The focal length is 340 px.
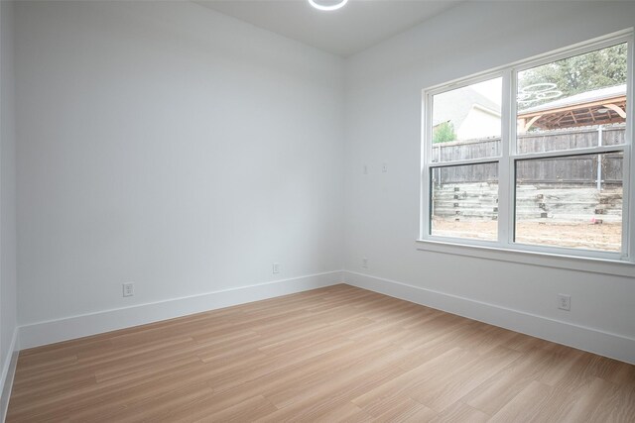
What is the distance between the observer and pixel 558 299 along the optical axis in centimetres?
278

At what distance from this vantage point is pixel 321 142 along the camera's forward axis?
4578mm

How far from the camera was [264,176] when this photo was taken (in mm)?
4008

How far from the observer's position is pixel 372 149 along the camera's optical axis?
4.40 m

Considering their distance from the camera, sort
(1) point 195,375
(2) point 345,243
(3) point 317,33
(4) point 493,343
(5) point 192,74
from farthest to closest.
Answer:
(2) point 345,243, (3) point 317,33, (5) point 192,74, (4) point 493,343, (1) point 195,375

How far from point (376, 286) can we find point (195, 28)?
11.8ft

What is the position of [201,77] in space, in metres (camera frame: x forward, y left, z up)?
(3.51, 1.20, 1.40)

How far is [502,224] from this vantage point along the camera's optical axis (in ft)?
10.5

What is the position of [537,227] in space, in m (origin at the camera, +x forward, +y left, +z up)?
(3.01, -1.97, -0.14)

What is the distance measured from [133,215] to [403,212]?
2.89 meters

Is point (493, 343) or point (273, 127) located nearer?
point (493, 343)

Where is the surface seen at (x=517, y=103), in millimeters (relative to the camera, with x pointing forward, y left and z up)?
(3125, -1857, 1004)

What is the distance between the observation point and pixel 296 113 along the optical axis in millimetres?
4289

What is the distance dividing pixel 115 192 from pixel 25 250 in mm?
779

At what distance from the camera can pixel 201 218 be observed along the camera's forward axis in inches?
139

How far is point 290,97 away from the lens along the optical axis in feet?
13.9

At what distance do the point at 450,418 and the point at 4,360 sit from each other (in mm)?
2634

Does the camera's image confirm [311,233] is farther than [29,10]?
Yes

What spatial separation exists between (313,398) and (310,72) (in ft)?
12.5

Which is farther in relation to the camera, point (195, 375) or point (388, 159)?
point (388, 159)

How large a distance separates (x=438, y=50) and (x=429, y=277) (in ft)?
8.19

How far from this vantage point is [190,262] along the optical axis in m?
3.46

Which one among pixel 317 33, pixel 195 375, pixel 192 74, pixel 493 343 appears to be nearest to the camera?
pixel 195 375
